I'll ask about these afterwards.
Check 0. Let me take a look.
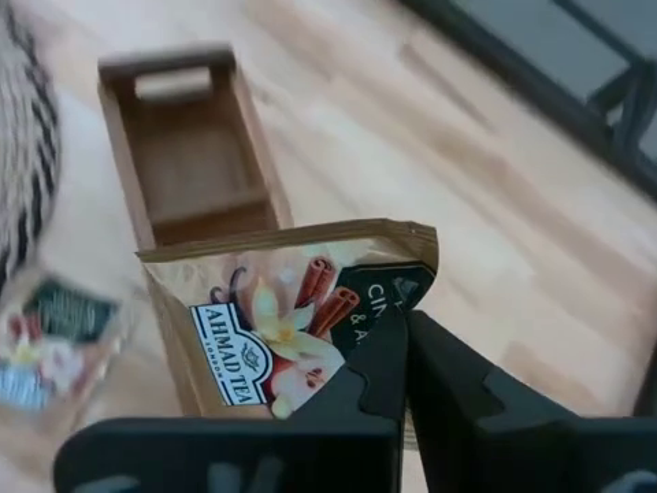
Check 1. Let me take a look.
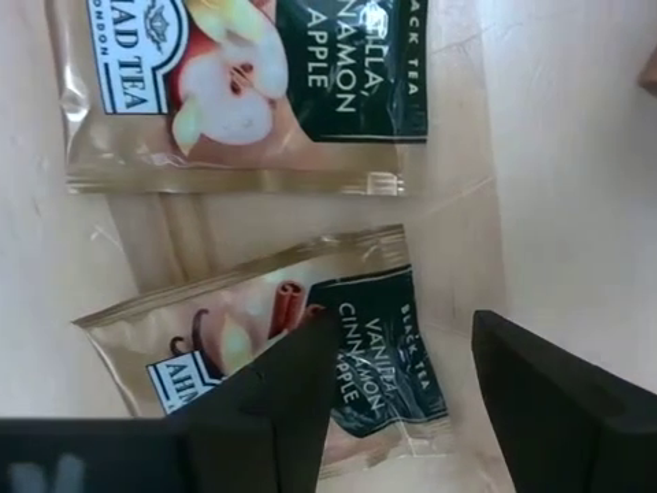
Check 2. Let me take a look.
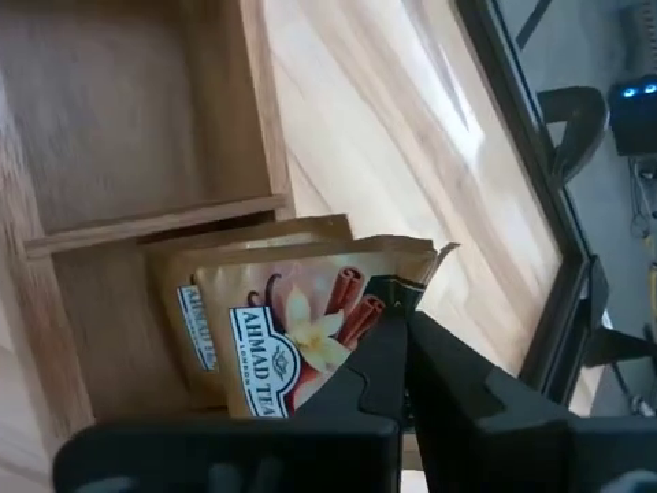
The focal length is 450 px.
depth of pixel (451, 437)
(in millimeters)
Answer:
67 millimetres
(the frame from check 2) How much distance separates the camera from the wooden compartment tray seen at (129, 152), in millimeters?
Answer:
156 millimetres
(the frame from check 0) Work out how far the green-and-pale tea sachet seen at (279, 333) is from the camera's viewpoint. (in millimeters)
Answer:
119 millimetres
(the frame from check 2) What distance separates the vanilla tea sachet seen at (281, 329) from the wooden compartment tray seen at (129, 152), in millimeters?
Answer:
85 millimetres
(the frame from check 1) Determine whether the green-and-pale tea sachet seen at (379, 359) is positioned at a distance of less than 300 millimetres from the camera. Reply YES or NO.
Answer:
YES
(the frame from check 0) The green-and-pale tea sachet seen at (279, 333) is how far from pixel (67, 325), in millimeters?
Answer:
185 millimetres
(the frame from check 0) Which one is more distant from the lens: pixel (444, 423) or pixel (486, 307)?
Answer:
Pixel (486, 307)
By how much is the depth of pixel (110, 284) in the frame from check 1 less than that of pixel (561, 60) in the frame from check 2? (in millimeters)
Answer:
2244 millimetres
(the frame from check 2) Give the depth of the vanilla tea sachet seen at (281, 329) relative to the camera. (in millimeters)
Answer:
121 millimetres
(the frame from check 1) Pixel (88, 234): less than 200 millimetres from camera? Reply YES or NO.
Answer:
YES
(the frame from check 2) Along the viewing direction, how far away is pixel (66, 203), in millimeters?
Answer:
145 millimetres
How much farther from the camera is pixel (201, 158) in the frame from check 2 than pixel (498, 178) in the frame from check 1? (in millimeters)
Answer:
73 millimetres
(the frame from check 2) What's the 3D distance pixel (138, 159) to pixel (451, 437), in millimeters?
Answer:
137 millimetres
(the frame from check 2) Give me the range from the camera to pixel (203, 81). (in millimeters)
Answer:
157 millimetres
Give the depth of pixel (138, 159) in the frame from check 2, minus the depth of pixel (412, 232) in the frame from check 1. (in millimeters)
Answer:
59 millimetres
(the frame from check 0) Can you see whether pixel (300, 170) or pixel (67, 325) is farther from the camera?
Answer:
Pixel (300, 170)
